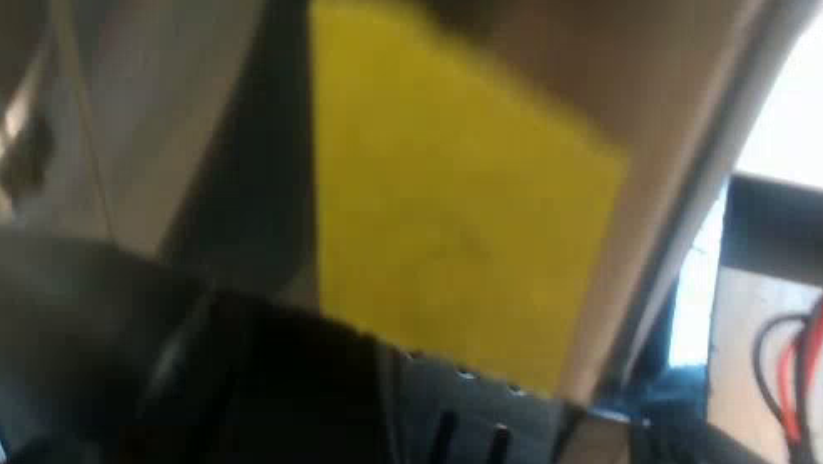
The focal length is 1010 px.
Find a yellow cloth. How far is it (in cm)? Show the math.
Pixel: (465, 195)
Opposite edges: (314, 142), (602, 235)
Apparent span = √((602 - 314)² + (235 - 142)²) = 303 px
True span ≈ 2.5 cm
Depth = focal length × true span / apparent span = 1010 × 2.5 / 303 = 8.3 cm
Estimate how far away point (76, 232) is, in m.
0.11
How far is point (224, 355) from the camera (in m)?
0.30
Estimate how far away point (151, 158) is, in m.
0.10
